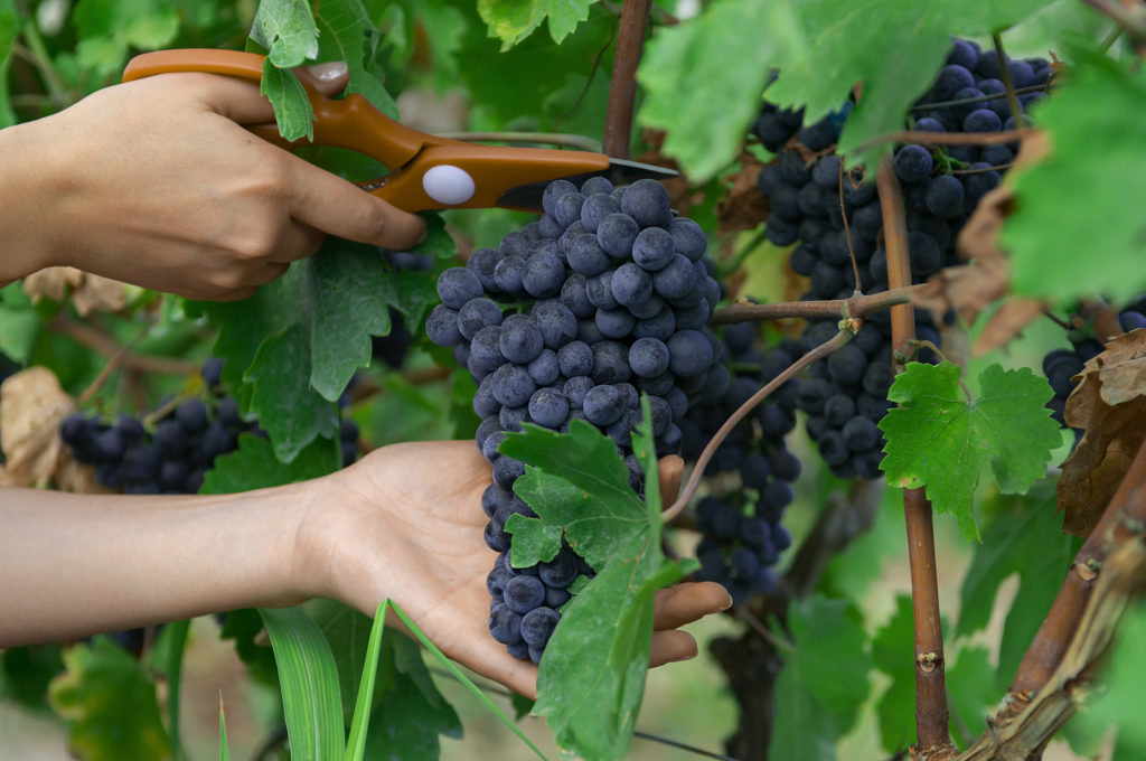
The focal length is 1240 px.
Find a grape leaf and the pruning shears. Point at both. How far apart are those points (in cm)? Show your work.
Grape leaf: at (311, 338), depth ~ 53.6 cm
Pruning shears: at (412, 149), depth ~ 49.3 cm
Offset across the image ~ 8.8 cm
Depth offset = 53.6 - 49.3 = 4.3 cm
Distance = sqrt(offset across the image**2 + depth offset**2) = sqrt(8.8**2 + 4.3**2) = 9.8 cm
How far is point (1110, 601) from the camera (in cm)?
33.8
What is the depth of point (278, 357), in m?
0.542
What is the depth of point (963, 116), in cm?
48.0
